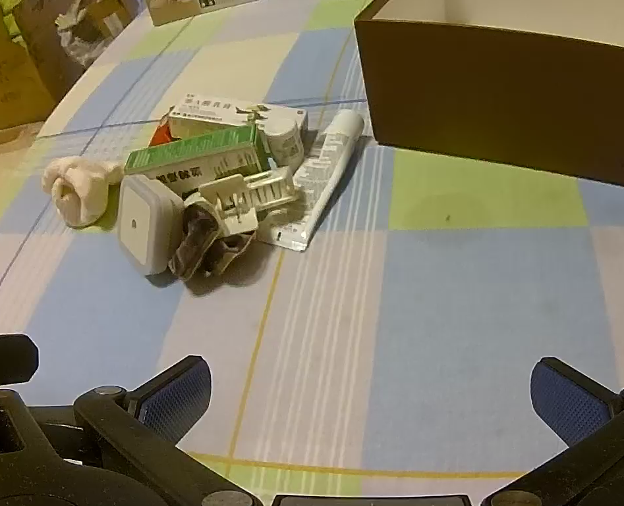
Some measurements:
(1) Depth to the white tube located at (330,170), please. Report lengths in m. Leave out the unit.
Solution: 0.389
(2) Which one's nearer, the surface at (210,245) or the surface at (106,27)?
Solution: surface at (210,245)
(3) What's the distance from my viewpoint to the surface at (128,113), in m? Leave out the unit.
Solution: 0.568
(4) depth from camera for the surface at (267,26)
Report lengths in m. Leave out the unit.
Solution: 0.640
